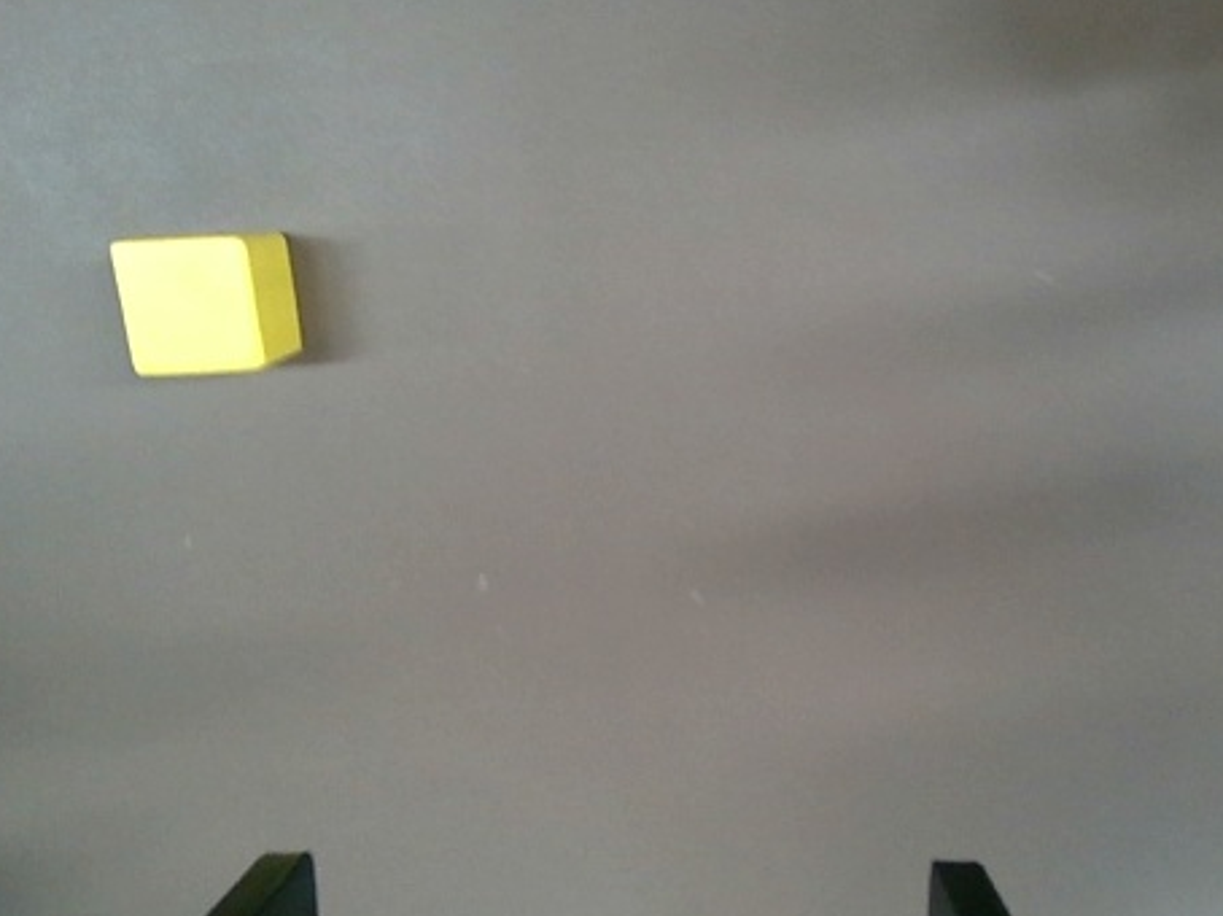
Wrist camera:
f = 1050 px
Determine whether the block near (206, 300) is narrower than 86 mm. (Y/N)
Y

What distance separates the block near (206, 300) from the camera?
38.3 cm

